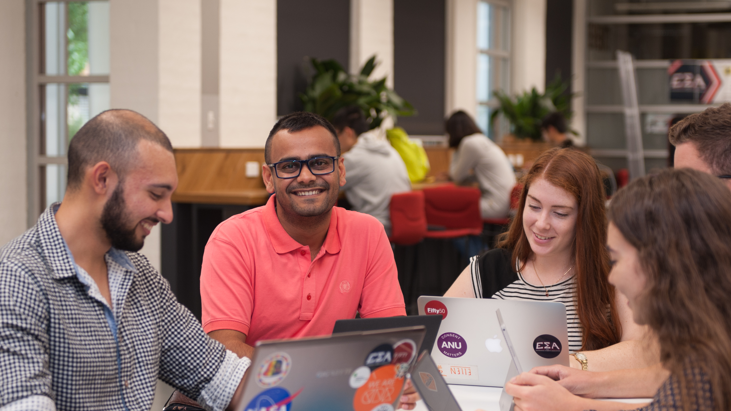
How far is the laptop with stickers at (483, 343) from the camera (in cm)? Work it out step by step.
Endpoints: (419, 313), (566, 320)
Actual span ~ 33.8 cm
Apparent span = sqrt((566 - 419)**2 + (320 - 313)**2) = 147 px
Focal length ~ 890 px
Depth = focal length * actual span / apparent span = 890 * 33.8 / 147 = 204.6 cm
